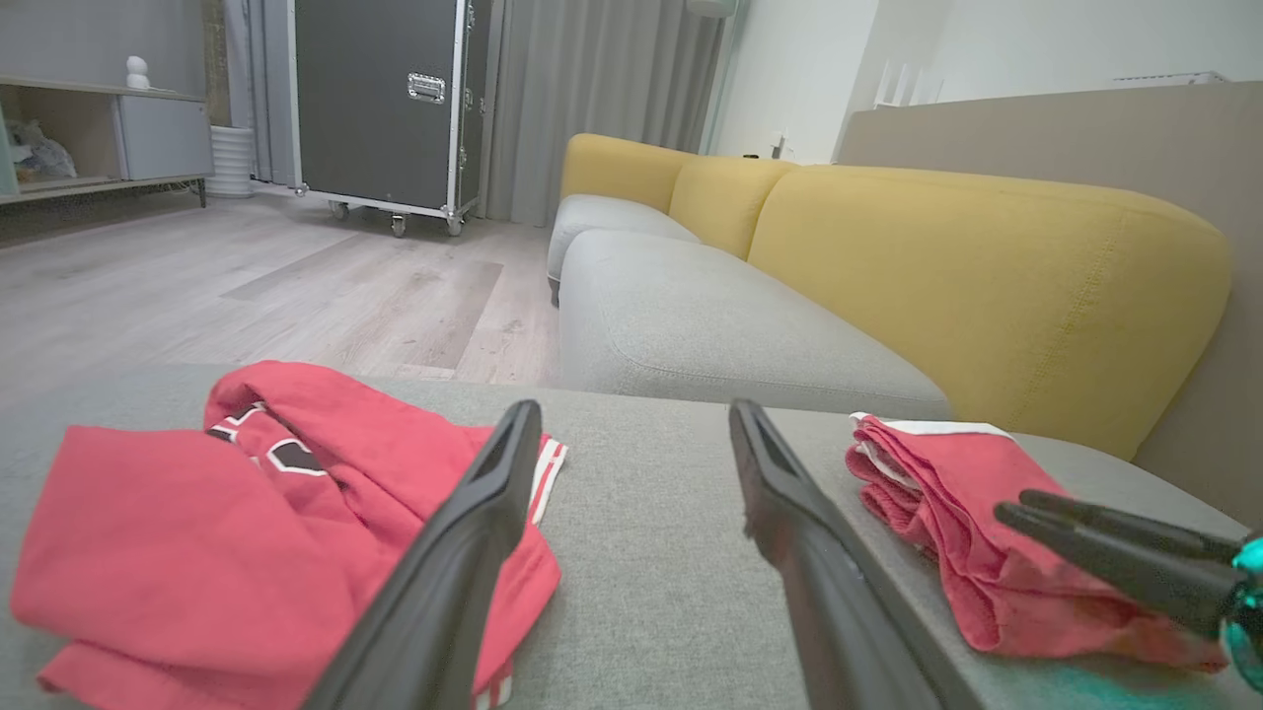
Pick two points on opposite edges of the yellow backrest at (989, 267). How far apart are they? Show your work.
True size: about 40.5 cm
Edge pixels: (955, 411), (1011, 178)
Size in pixels = sqrt((1011 - 955)^2 + (411 - 178)^2) = 240 px
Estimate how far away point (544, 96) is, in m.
3.18
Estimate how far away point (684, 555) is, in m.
0.25
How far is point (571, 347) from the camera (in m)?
0.89
